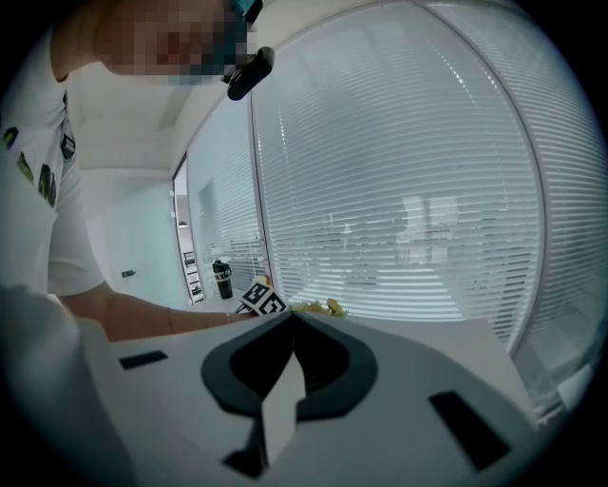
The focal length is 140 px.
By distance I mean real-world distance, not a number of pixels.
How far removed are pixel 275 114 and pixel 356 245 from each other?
71.3cm

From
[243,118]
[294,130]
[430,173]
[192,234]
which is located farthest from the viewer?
[192,234]

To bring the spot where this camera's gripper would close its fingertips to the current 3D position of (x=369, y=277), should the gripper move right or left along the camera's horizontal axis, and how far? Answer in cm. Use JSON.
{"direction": "right", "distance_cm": 23.4}

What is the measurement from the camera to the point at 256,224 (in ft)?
2.334

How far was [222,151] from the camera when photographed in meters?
0.817

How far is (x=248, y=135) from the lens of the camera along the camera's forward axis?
66.8cm

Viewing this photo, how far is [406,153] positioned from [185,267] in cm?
264.6

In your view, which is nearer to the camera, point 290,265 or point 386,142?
point 386,142

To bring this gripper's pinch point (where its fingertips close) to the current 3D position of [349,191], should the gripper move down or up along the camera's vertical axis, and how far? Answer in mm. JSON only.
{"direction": "up", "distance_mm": 221}

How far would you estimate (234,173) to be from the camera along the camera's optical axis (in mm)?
769

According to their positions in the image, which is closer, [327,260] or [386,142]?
[386,142]

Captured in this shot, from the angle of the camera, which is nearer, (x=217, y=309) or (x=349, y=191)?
(x=349, y=191)

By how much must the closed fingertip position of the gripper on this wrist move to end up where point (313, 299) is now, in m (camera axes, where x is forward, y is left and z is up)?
(0.493, -0.052, -0.199)

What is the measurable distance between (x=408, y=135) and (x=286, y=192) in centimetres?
49.5

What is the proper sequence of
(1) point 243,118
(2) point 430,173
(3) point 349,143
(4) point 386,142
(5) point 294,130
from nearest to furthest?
1. (2) point 430,173
2. (4) point 386,142
3. (3) point 349,143
4. (5) point 294,130
5. (1) point 243,118

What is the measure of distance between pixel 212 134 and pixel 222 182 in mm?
507

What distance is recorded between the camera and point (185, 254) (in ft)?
6.253

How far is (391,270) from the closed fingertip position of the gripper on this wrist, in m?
0.432

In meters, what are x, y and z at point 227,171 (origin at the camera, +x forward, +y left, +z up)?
(0.806, 0.487, 0.446)

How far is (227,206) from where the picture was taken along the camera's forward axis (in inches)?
33.22

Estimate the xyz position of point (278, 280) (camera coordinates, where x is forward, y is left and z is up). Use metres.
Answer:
(0.686, 0.122, -0.191)

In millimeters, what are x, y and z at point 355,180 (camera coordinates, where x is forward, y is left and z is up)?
(441, -173, 203)

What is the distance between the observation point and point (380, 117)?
1.159 feet

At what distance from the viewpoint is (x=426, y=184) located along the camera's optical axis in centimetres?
32.7

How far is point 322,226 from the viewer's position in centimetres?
53.2

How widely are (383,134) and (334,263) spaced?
1.569 feet

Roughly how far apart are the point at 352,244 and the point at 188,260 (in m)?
2.441
